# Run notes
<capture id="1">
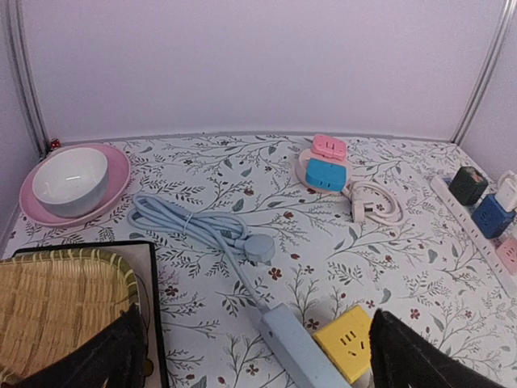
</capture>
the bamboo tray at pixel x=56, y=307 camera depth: 23.0 cm.
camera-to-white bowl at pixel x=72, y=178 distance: 36.0 cm.
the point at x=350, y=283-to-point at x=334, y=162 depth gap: 14.7 cm.
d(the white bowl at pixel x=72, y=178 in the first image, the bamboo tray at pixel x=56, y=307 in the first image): 20.6 cm.
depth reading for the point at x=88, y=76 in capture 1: 43.2 cm.
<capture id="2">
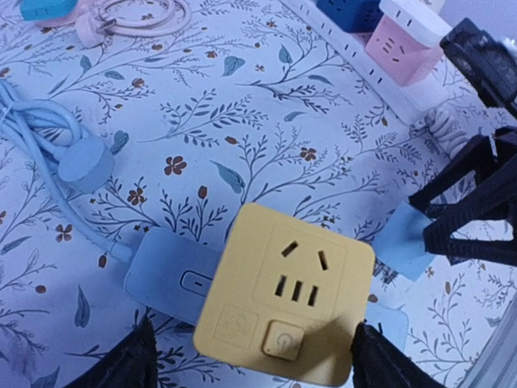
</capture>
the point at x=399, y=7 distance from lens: 19.4 cm.
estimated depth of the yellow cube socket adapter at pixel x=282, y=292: 9.9 cm.
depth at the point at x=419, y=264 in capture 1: 36.0 cm.
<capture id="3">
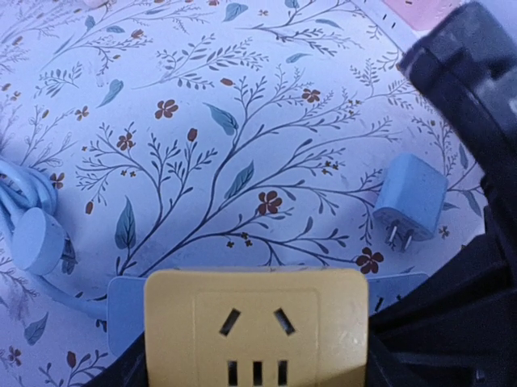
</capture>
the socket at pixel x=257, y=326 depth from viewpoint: 6.1 cm.
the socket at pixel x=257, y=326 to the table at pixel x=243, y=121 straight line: 14.3 cm.
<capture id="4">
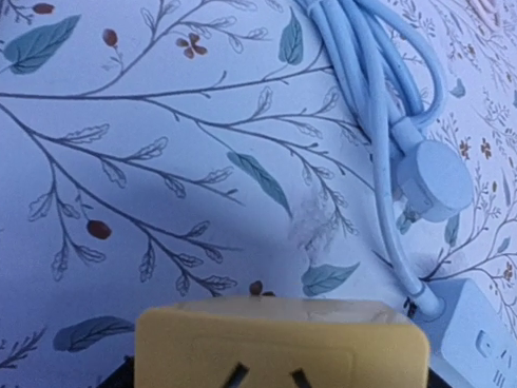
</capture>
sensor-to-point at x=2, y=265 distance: 9.2 cm.
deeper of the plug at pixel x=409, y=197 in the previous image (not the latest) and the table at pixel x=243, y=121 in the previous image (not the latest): The table.
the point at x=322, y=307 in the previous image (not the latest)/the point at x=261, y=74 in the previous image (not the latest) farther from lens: The point at x=261, y=74 in the previous image (not the latest).
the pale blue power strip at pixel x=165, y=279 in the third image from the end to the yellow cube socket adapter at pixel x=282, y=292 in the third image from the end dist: 7.6 cm.
